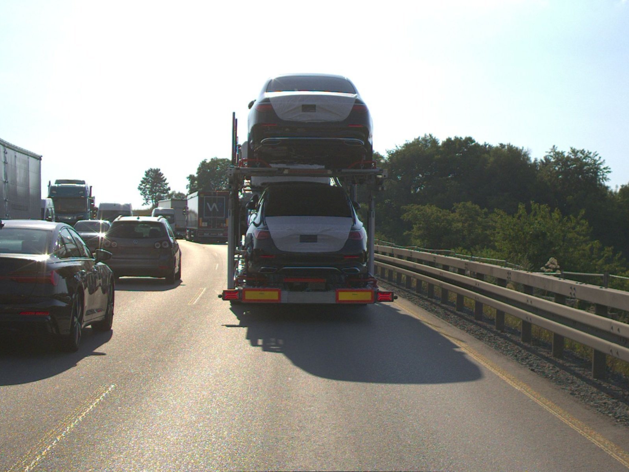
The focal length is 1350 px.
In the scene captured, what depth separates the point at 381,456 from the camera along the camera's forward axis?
880cm

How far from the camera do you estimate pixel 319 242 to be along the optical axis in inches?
760

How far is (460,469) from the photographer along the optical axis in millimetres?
8371

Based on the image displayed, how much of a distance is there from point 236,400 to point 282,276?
33.8 feet

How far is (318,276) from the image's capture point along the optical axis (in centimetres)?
2119

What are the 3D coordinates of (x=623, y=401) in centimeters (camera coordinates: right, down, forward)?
(271, 143, 1177)

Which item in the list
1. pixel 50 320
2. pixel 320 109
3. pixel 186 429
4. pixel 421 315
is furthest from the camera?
pixel 421 315

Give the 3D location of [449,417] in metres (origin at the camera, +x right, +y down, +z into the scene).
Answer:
(1.06, 1.41, 10.49)

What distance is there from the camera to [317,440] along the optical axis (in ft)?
30.2

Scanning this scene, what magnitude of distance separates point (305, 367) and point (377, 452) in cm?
505

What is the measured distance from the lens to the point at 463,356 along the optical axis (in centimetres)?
1526

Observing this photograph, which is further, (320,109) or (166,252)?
(166,252)

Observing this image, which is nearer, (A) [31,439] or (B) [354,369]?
(A) [31,439]

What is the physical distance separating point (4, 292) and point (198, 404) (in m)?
3.42

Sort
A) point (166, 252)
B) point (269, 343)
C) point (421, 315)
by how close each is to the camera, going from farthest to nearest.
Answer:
point (166, 252), point (421, 315), point (269, 343)

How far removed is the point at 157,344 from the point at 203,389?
4.01 m

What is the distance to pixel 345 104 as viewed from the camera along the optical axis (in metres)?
19.3

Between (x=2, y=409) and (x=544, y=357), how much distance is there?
693 centimetres

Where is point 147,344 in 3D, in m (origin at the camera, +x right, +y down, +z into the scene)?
(-1.99, 1.28, 16.03)

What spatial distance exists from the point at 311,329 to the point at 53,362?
5.63 meters

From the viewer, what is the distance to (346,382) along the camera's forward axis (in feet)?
41.5

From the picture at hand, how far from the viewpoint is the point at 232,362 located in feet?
46.6

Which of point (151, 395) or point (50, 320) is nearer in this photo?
point (151, 395)
